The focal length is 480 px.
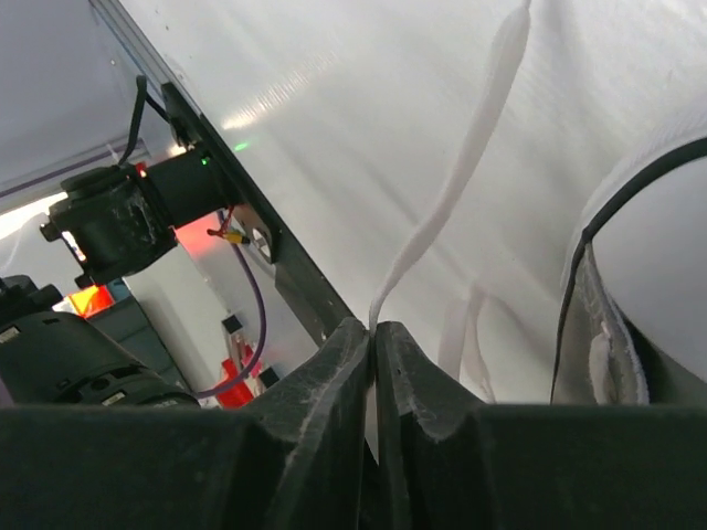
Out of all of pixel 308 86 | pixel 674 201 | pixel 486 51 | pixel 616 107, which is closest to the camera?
pixel 674 201

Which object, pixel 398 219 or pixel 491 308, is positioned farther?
pixel 398 219

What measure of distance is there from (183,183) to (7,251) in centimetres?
14.2

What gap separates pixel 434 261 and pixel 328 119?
0.096 m

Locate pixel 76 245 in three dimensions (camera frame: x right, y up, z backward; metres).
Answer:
(-0.219, 0.015, -0.388)

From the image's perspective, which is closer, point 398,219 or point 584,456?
point 584,456

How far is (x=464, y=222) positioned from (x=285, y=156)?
170 millimetres

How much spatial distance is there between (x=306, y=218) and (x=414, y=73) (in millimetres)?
189

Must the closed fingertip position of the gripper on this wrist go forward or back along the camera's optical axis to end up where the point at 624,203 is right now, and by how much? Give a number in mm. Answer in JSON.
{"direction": "back", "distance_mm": 52}

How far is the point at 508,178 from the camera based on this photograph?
0.172m

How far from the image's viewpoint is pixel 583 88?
0.429ft

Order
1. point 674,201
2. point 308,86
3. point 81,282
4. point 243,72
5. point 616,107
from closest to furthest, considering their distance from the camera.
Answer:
point 674,201
point 616,107
point 308,86
point 243,72
point 81,282

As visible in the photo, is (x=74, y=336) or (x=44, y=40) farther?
(x=44, y=40)

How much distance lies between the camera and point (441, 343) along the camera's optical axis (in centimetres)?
28.2

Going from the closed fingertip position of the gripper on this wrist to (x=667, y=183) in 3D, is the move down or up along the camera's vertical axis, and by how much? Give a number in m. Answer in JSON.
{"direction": "up", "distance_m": 0.033}

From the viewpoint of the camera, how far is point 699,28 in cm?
10.1

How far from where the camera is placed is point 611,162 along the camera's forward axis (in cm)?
13.4

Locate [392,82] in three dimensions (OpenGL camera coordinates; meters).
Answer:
(0.017, 0.077, -0.199)

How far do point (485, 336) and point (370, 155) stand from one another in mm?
109

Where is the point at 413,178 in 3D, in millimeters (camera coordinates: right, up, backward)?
(28, 40, -221)

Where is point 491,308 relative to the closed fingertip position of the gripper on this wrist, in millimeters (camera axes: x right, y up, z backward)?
(60, -3, -74)

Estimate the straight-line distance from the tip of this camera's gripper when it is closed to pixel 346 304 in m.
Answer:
0.238

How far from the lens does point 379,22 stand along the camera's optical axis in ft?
0.615

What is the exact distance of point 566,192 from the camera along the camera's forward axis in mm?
154

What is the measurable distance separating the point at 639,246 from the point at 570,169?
0.193 feet

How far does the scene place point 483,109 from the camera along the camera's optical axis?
15.8 centimetres

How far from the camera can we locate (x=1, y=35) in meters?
0.534
